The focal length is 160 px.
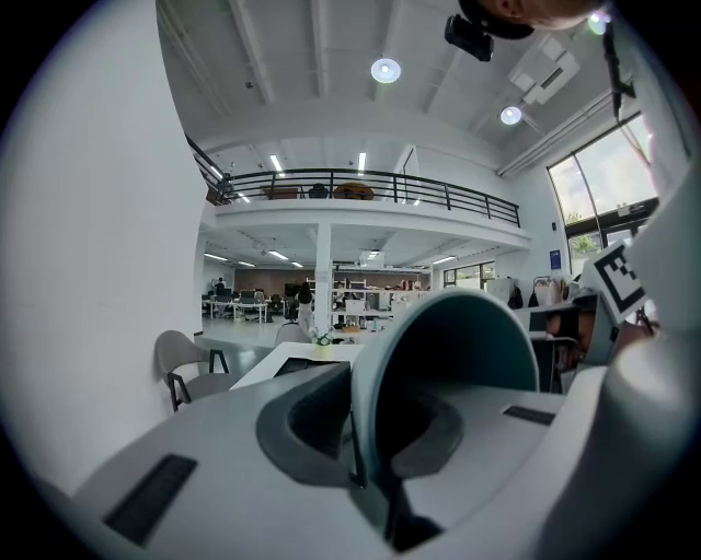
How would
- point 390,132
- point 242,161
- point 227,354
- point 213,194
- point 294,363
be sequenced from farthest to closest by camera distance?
point 242,161 → point 390,132 → point 213,194 → point 227,354 → point 294,363

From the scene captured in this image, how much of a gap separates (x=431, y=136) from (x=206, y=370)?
22.484 feet

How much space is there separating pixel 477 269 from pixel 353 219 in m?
5.404

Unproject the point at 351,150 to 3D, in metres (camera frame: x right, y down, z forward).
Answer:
(0.014, -4.529, 4.832)

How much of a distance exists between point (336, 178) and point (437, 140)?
9.825 feet

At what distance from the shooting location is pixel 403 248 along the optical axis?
5.092 m

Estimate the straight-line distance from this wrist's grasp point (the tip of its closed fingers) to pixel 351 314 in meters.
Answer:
2.867

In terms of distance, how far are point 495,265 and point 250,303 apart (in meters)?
8.560

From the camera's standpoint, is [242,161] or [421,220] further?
[242,161]

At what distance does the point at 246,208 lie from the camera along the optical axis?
277.9 cm

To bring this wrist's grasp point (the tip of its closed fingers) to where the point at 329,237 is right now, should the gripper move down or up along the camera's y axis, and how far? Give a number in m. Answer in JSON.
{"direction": "up", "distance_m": 0.840}

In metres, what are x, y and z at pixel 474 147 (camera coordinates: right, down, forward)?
(3.531, -3.821, 3.239)

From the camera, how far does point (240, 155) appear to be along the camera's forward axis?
14.986 ft

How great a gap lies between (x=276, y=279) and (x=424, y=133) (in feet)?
23.715

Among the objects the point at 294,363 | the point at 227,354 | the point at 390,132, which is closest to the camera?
the point at 294,363

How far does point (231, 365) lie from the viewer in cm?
201.2

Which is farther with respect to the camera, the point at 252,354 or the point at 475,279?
the point at 475,279

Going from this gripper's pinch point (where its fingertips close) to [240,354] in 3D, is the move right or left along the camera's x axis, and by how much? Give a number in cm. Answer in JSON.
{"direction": "left", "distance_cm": 195.8}

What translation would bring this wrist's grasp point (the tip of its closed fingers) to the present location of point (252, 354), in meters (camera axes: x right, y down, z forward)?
(-1.752, 1.268, 2.429)

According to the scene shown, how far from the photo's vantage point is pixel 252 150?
4409 mm

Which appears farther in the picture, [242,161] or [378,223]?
[242,161]

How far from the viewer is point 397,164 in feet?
16.815

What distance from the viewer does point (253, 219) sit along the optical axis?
2858mm

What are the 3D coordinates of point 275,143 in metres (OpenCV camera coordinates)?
(-2.622, -4.802, 4.478)

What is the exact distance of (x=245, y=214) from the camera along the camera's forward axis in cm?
285.5

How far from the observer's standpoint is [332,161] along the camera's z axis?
17.742 ft

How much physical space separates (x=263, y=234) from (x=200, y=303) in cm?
266.5
